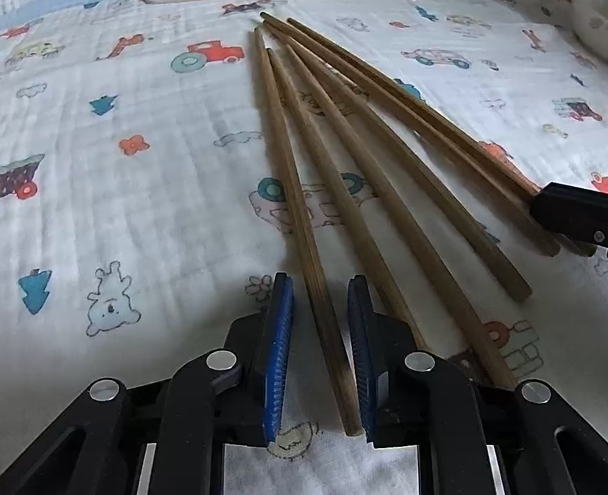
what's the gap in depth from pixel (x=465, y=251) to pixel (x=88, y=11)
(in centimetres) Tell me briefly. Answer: Estimated 9.9 cm.
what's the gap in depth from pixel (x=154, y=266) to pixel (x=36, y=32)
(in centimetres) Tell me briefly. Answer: Estimated 9.2 cm.
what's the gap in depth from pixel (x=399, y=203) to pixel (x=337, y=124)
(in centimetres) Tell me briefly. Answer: Estimated 2.5 cm.
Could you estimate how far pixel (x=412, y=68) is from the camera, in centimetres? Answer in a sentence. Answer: I'd say 22.4 cm.
